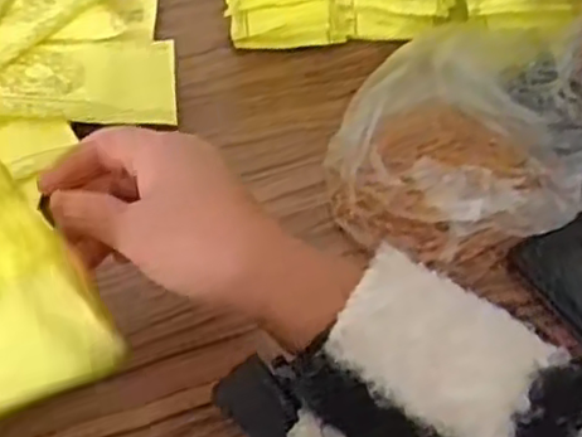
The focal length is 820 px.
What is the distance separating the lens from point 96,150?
1.379 ft

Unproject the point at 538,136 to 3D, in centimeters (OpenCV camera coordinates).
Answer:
(15.0, -5.0, 49.6)

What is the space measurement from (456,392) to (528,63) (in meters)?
0.269

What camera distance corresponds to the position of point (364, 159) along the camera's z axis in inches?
20.13

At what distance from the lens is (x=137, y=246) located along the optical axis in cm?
37.5

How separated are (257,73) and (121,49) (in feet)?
0.358

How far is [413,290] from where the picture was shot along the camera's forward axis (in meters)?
0.351

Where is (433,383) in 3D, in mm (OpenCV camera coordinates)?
(57, 66, 328)

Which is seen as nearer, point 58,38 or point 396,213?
point 396,213

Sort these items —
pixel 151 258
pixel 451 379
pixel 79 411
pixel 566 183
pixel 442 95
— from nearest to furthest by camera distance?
pixel 451 379, pixel 151 258, pixel 79 411, pixel 566 183, pixel 442 95

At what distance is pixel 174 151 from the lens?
1.308 feet

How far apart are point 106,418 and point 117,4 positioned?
372 millimetres

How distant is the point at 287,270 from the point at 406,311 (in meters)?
0.057

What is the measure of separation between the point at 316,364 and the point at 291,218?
0.186m

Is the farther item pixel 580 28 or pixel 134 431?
pixel 580 28

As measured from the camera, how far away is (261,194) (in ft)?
1.733

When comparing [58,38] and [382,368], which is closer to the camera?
[382,368]

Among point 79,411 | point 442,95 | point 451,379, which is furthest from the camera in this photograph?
point 442,95

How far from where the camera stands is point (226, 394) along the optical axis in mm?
380

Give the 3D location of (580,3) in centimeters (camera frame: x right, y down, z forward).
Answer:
(20.8, -15.5, 58.7)

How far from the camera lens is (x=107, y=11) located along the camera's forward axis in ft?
2.068

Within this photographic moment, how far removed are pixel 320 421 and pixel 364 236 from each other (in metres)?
0.175

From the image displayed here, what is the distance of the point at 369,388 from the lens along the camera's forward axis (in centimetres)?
32.9
